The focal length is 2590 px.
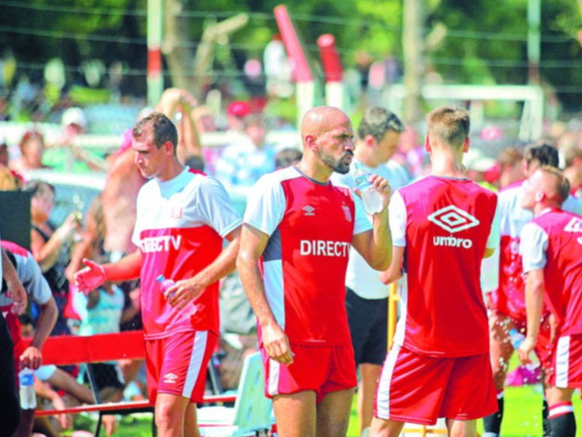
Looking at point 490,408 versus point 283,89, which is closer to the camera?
point 490,408

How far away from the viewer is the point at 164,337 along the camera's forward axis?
45.0ft

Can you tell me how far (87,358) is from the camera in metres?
16.9

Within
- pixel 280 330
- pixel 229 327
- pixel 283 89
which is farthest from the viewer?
pixel 283 89

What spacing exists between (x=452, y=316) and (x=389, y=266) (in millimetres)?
385

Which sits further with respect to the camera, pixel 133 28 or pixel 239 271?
pixel 133 28

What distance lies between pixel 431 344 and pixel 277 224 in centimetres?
100

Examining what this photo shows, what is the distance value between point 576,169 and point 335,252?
30.1ft

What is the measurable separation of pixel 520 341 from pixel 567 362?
892cm

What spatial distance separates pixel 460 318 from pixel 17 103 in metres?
26.0

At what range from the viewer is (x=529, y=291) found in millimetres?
14882

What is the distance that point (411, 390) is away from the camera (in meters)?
12.5

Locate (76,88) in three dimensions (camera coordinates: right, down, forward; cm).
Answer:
(-569, -346, 6895)

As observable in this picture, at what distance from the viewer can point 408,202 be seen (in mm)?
12641

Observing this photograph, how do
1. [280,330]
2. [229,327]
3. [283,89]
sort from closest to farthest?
[280,330] → [229,327] → [283,89]

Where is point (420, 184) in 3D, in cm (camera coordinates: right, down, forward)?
(64, -17, 1275)

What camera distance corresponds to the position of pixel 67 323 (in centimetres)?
2133

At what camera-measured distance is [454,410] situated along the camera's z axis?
12.6m

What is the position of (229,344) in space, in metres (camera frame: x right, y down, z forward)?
(-0.50, 1.03, 21.20)

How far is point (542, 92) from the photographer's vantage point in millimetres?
75068

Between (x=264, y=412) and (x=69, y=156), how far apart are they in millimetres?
14238

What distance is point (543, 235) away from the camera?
1502 centimetres

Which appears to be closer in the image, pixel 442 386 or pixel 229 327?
pixel 442 386
